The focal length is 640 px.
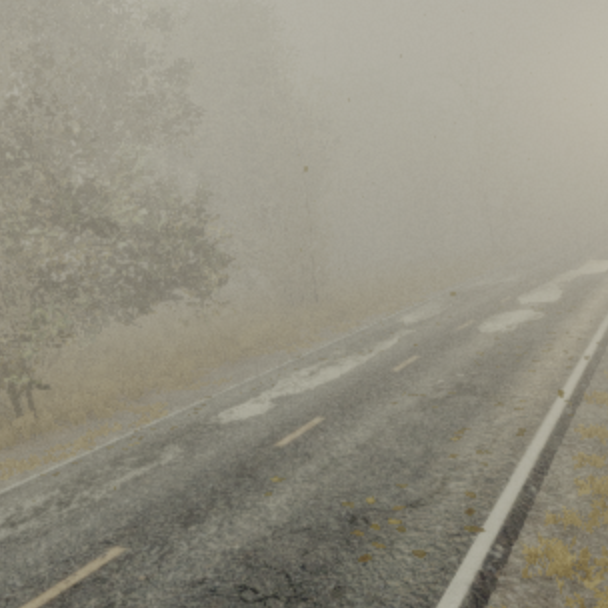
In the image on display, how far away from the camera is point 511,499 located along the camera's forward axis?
8234 mm

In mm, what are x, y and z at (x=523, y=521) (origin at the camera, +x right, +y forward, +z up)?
(2454, 7864, -2425)

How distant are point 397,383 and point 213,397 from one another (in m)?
4.16

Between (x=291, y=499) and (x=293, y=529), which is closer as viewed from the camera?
(x=293, y=529)

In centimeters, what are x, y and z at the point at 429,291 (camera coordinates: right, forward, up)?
(581, 3116, 76)

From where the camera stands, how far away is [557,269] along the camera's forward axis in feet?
107

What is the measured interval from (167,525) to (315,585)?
232 centimetres

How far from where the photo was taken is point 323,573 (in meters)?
6.79

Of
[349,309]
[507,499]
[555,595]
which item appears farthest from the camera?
[349,309]

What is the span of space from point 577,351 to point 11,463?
1232cm

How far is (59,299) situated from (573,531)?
12.0 metres

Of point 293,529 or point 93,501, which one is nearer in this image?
point 293,529

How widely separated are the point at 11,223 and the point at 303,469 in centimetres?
913

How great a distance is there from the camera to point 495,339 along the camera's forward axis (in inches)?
676

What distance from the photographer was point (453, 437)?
10.4 m

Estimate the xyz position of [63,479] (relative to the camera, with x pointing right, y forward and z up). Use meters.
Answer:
(-3.89, 10.29, -2.75)

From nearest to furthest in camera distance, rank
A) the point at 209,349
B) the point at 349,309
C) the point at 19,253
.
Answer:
1. the point at 19,253
2. the point at 209,349
3. the point at 349,309

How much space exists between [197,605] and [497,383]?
27.7 feet

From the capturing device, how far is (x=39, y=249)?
47.5ft

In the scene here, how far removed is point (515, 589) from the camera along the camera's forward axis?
6.59 meters

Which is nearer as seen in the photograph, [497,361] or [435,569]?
[435,569]

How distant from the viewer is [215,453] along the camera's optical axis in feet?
34.7
